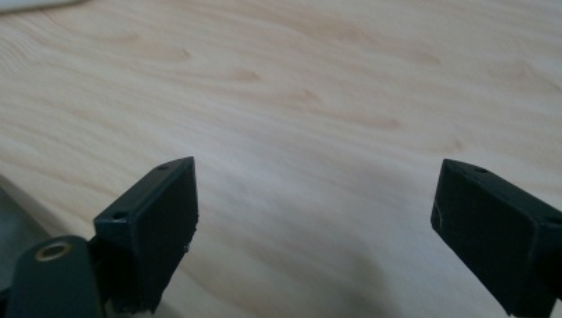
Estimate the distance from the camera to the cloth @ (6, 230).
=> ~13.4 centimetres
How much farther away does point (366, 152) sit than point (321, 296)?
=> ~3.2 centimetres
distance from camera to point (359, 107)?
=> ~16.2 centimetres
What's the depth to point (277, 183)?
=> ~14.1 centimetres
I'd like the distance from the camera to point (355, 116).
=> ~15.9 centimetres
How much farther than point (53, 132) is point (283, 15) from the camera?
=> ~4.1 centimetres
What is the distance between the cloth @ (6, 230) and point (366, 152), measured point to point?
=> ~16.8 centimetres
